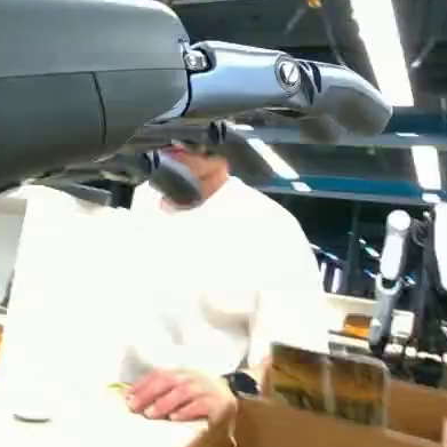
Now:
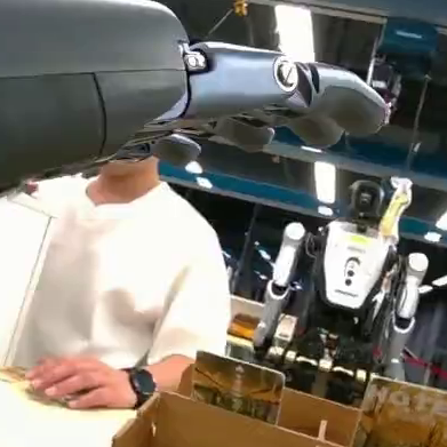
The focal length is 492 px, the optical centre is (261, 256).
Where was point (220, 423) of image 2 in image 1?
[311, 430]
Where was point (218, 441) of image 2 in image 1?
out of view
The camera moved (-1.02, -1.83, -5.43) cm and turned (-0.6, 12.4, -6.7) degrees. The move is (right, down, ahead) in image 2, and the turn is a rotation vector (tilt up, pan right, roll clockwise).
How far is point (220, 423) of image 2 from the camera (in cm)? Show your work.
Match in image 1: (311, 430)
Lens distortion: small
Corrected for the turn = (311, 430) rotated by (0.6, -12.4, 6.7) degrees = (184, 424)
Parallax in x = 184 - 220 = -36 px
Pixels from centre = 184 - 261 = -77 px
Depth = (focal length * move right - pixels from centre * move ahead) / parallax = (492 * (-1.02) - (-77) * (-5.43)) / (-36) = (-501.84 - 418.11) / (-36) = -919.95 / (-36) = 25.6 cm
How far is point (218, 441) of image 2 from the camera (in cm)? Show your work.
Match in image 1: out of view, so can't triangulate
Depth: about 25.2 cm
